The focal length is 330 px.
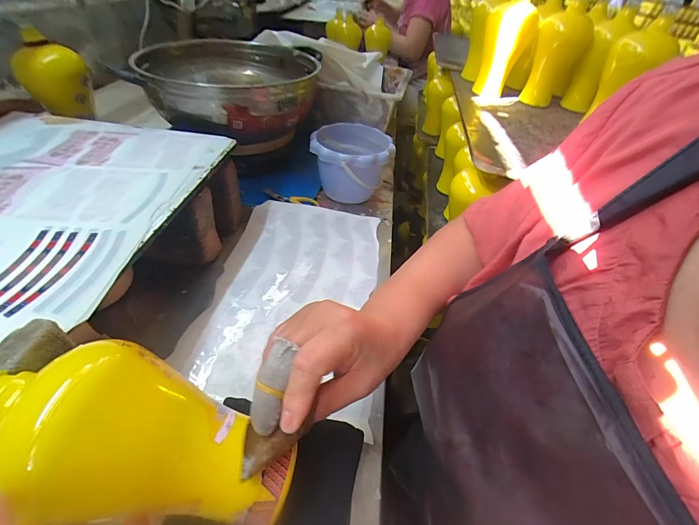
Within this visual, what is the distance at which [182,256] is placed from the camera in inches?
19.09

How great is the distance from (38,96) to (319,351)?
689 millimetres

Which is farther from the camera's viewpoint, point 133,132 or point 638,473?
point 133,132

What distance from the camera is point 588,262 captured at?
0.665 ft

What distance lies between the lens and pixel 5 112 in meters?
0.527

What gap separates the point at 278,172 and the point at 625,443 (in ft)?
2.275

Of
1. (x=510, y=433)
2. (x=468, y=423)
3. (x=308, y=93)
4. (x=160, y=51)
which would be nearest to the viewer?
(x=510, y=433)

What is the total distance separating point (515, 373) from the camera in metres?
0.199

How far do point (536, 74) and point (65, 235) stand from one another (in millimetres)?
913

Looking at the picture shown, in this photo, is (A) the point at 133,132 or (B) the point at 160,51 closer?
(A) the point at 133,132

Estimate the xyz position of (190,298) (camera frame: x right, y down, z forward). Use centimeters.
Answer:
(-21.6, 4.9, 45.0)

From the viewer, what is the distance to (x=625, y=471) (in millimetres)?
145

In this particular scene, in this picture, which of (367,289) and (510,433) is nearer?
(510,433)

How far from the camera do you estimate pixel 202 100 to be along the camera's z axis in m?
0.512

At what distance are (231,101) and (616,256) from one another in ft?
1.745

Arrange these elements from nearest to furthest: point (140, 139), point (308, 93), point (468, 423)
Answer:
point (468, 423) < point (140, 139) < point (308, 93)

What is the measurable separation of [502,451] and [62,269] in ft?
1.268

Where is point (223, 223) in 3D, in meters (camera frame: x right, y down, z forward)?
(-0.207, -0.064, 0.544)

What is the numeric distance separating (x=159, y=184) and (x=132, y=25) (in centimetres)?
89.1

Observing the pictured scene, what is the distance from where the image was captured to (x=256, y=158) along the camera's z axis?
66.0 cm

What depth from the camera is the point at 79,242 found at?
13.02 inches

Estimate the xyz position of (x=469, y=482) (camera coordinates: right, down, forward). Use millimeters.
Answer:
(74, 136, 205)

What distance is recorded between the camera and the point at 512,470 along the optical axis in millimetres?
187
